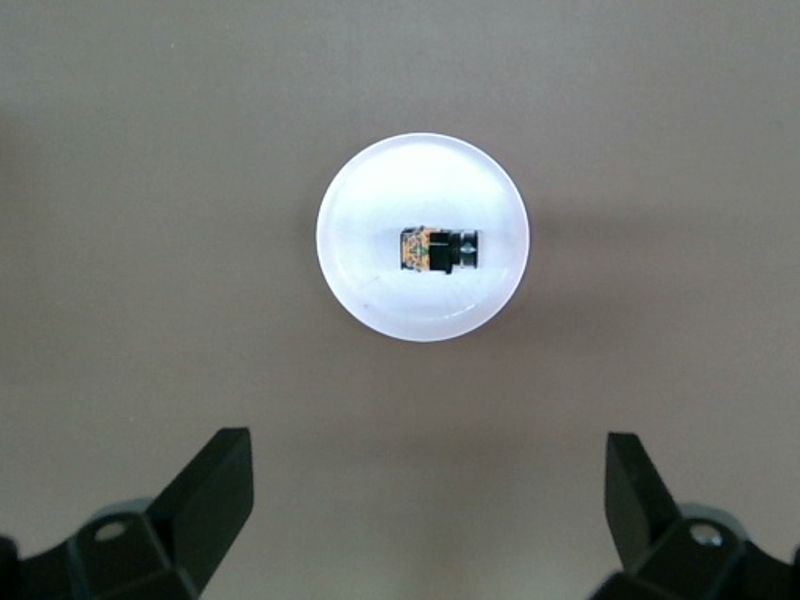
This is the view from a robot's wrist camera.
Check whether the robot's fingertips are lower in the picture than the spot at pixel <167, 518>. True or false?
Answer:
False.
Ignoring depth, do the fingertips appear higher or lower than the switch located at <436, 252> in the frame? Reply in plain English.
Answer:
In the frame, the fingertips appear lower than the switch located at <436, 252>.
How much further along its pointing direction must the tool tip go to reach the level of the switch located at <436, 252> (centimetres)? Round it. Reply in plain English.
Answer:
Moving straight along its axis, the tool tip reaches the level of the switch located at <436, 252> after 36cm.
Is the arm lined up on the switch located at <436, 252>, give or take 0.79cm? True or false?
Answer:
false
